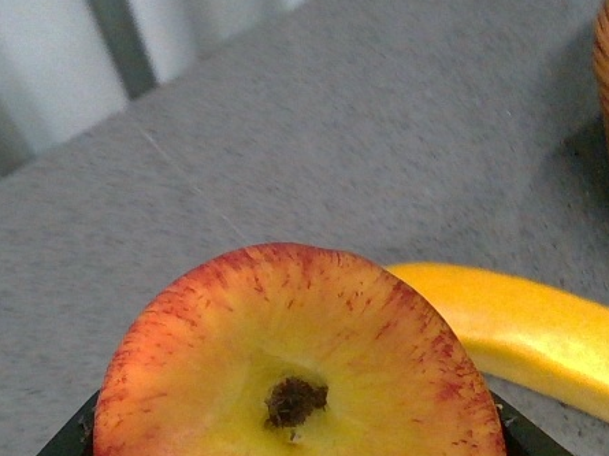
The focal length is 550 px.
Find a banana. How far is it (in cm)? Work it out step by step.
Location: (543, 338)
Edge pixels: (517, 384), (556, 289)
Apparent size = √((556 - 517)² + (384 - 289)²) = 103 px
Physical size ≈ 4.0 cm
Distance from the camera = focal length × physical size / apparent size = 550 × 4.0 / 103 = 21.4 cm
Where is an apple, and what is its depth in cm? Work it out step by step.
Location: (297, 438)
Edge pixels: (95, 423), (498, 423)
Apparent size = 498 - 95 = 403 px
Physical size ≈ 5.7 cm
Distance from the camera = focal length × physical size / apparent size = 550 × 5.7 / 403 = 7.8 cm
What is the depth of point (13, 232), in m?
0.326
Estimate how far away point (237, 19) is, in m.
0.416
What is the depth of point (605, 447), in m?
0.206
